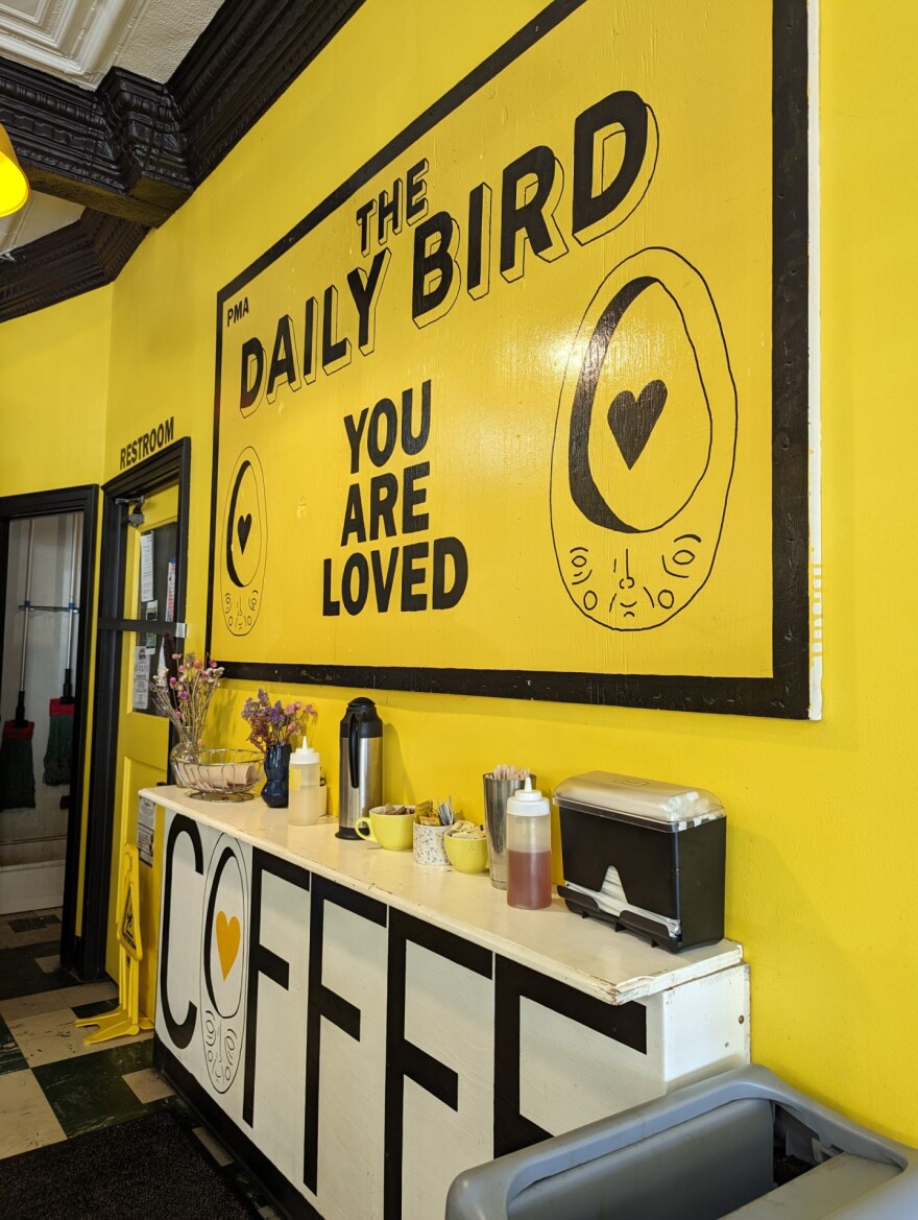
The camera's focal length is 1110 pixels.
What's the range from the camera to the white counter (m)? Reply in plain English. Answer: Estimated at 1.88 m.
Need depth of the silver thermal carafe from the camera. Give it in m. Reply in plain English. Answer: It's roughly 2.38 m from the lens.
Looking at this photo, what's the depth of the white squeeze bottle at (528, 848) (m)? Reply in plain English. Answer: It's 1.84 m away.
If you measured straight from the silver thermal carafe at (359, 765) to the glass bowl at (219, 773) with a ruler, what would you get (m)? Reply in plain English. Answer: Around 0.60 m, point to point.
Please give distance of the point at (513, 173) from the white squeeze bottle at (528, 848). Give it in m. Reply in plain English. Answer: About 1.29 m, straight-line.
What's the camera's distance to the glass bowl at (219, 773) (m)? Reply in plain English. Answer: Looks like 2.83 m.
